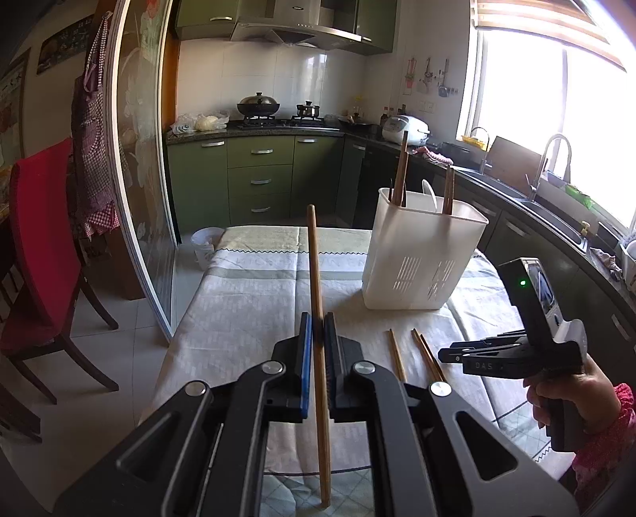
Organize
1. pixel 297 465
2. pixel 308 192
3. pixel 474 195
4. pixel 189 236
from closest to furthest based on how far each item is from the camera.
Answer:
pixel 297 465, pixel 474 195, pixel 189 236, pixel 308 192

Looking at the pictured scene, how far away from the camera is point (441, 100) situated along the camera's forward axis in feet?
4.39

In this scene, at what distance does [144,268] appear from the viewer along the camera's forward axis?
72.4 centimetres

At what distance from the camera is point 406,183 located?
121.6 centimetres

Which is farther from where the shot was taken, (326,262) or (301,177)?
(301,177)

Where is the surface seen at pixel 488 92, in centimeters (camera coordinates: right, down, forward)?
(118.8, -116.2, 105.8)

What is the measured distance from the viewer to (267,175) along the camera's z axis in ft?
5.32

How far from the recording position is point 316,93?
1.84 metres

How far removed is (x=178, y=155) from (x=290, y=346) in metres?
1.61

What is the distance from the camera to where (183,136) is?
1230 mm

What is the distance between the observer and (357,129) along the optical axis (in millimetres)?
1726

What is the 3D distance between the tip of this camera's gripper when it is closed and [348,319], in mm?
194

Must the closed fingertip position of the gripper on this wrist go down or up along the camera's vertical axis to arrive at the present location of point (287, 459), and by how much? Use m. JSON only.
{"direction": "down", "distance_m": 0.143}

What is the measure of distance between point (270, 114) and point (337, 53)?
3.301 ft

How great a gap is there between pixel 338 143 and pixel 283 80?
0.81m

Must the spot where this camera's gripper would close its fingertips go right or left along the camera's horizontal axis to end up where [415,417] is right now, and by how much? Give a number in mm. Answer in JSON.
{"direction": "right", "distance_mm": 33}

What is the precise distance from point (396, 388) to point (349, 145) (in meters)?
1.80

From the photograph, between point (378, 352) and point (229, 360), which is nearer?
point (229, 360)

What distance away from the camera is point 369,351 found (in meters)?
0.27

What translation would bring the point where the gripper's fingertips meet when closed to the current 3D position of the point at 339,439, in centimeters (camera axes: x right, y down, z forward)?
(2.2, 13.3, 5.4)

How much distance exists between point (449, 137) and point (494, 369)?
1765 millimetres

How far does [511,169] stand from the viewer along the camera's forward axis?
0.99m

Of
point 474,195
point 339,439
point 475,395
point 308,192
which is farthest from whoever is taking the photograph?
point 308,192

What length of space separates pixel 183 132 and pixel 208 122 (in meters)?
0.19

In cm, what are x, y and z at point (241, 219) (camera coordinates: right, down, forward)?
(-55.7, -30.4, 174.2)

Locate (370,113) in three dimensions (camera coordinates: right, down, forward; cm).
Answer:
(49.9, -135.5, 191.9)
